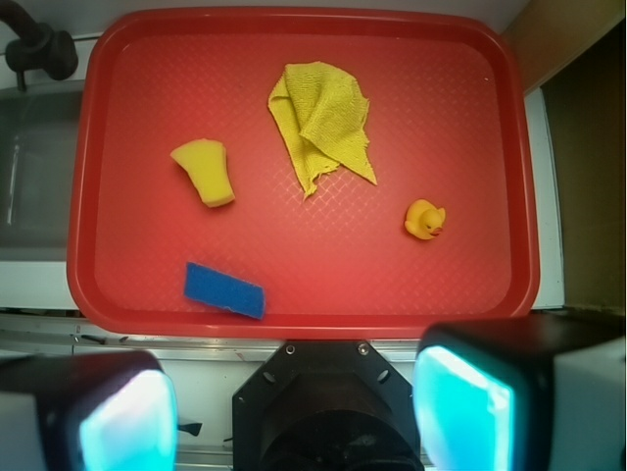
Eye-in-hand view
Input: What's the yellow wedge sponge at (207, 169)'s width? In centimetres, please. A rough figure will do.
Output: It's about 3 centimetres across.
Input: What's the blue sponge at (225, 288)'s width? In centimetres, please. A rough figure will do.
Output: It's about 3 centimetres across.
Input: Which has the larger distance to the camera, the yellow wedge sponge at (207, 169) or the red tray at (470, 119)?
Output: The red tray is deeper.
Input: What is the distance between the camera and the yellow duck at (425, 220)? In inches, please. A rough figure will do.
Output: Approximately 10 inches.
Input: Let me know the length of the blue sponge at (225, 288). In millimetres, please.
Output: close to 67 millimetres
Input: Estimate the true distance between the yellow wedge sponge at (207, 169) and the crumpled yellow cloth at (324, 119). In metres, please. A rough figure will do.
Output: 0.10 metres
